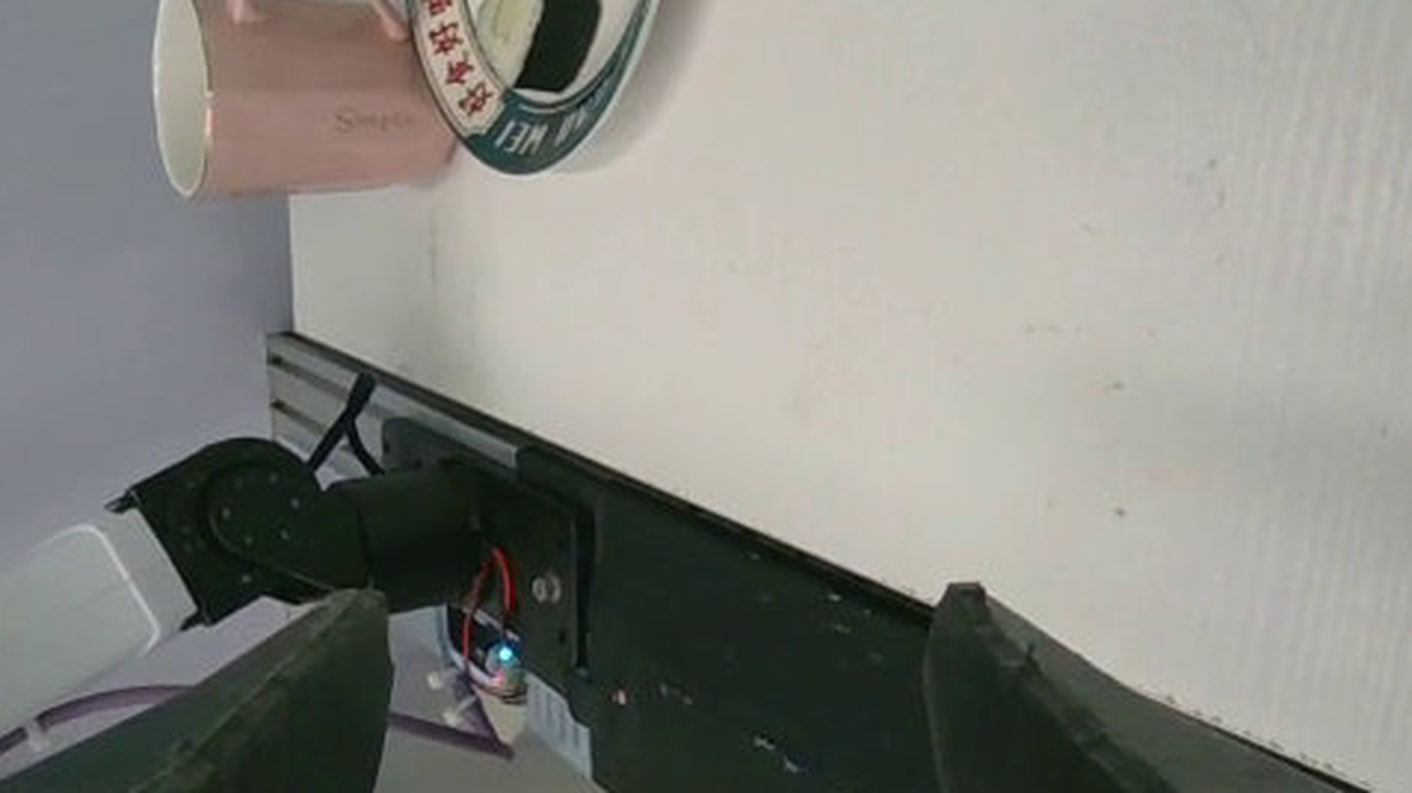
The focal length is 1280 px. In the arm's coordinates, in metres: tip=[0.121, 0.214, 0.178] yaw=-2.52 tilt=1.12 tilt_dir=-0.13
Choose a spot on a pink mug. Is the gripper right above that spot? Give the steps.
Pink mug: pixel (297, 110)
Spot straight below the gripper: (1400, 438)
Gap right in the picture ≈ -0.383 m
Gap up in the picture ≈ 0.073 m
Picture right, in the arm's axes = (cos(yaw), sin(yaw)) = (cos(-2.52), sin(-2.52)) = (-0.813, -0.582)
Picture up, in the arm's axes = (-sin(yaw), cos(yaw)) = (0.582, -0.813)
Move = gap right × picture right + gap up × picture up = -0.383 × (-0.813, -0.582) + 0.073 × (0.582, -0.813) = (0.354, 0.164) m
Target = tip + move = (0.121, 0.214) + (0.354, 0.164) = (0.475, 0.378) m
Length of the move = √(0.354² + 0.164²) = 0.390 m
Lined up (within 0.02 m)? 0.390 ≥ 0.02, so no
